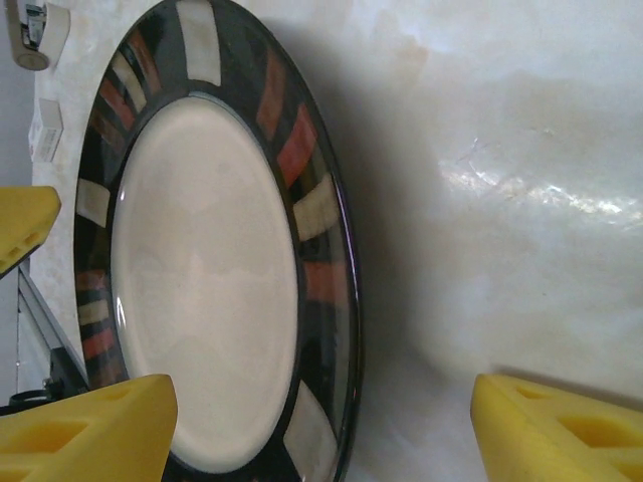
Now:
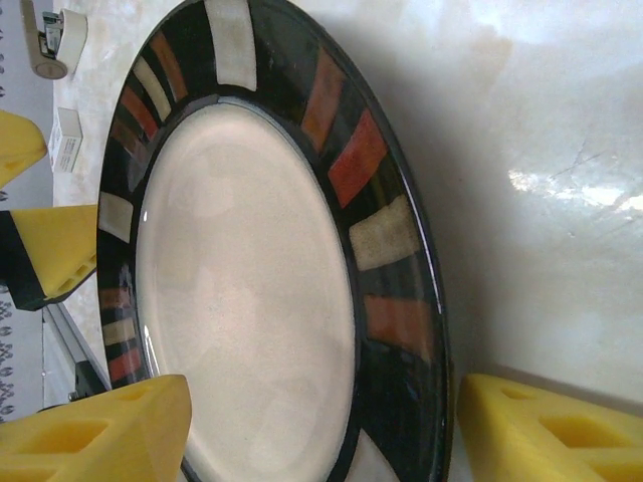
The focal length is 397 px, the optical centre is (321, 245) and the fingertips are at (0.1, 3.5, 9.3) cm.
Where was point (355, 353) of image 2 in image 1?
[297, 316]
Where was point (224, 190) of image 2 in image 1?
[193, 175]
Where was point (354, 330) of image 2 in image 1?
[297, 297]
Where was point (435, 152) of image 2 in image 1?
[369, 142]
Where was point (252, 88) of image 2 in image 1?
[217, 84]
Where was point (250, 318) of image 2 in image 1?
[213, 294]
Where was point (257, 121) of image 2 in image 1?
[221, 113]
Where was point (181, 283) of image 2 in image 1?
[153, 264]
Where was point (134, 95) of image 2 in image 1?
[112, 88]
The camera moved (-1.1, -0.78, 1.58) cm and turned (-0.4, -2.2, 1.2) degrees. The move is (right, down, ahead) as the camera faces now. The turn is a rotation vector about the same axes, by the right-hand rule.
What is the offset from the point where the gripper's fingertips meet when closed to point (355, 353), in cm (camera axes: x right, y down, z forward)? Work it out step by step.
In image 1: (297, 316)
Lens distortion: small
With the camera's turn undone = (297, 316) rotated by (0.4, 2.2, -1.2) degrees = (314, 313)
Parallax in x = 314 - 355 = -41 px
Pixels from centre = 314 - 321 = -7 px
Depth = (focal length · move right - pixels from centre · move ahead) / parallax = (397 · (-1.1) - (-7) · 1.58) / (-41) = (-436.7 - (-11.06)) / (-41) = -425.64 / (-41) = 10.4 cm
Right of the camera = (x - centre x) · depth / focal length = (355 - 321) · 10.4 / 397 = 0.9 cm
Down from the camera = (y - centre y) · depth / focal length = (353 - 245) · 10.4 / 397 = 2.8 cm
Offset = (right, down, depth) - fingertips = (0.9, 2.8, 10.4) - (0.1, 3.5, 9.3) = (0.8, -0.7, 1.1) cm
Between the fingers? maybe
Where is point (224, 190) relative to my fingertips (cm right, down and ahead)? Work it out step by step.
In image 1: (193, 175)
Lens distortion: small
With the camera's turn undone = (193, 175) rotated by (0.4, 2.2, -1.2) degrees = (208, 175)
Parallax in x = 208 - 224 = -16 px
Pixels from centre = 208 - 321 = -113 px
Depth = (focal length · move right - pixels from centre · move ahead) / parallax = (397 · (-1.1) - (-113) · 1.58) / (-16) = (-436.7 - (-178.54)) / (-16) = -258.16 / (-16) = 16.1 cm
Right of the camera = (x - centre x) · depth / focal length = (224 - 321) · 16.1 / 397 = -3.9 cm
Down from the camera = (y - centre y) · depth / focal length = (190 - 245) · 16.1 / 397 = -2.2 cm
Offset = (right, down, depth) - fingertips = (-3.9, -2.2, 16.1) - (0.1, 3.5, 9.3) = (-4.0, -5.7, 6.8) cm
Between the fingers? no
